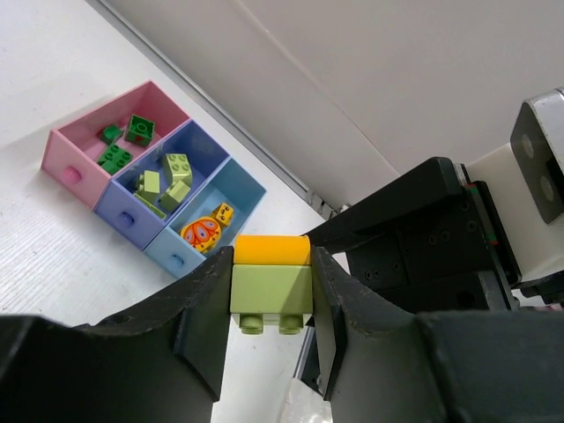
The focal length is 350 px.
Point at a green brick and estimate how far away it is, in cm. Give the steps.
Position in the image: (147, 185)
Edge pixels: (148, 170), (148, 201)
Size in pixels = 201 - 170 = 31 px
Physical size ≈ 4.0 cm
Depth = focal length * physical size / size in pixels = 350 * 4.0 / 31 = 45.2 cm
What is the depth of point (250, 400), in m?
0.43
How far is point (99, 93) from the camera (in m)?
0.49
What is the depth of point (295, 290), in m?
0.13
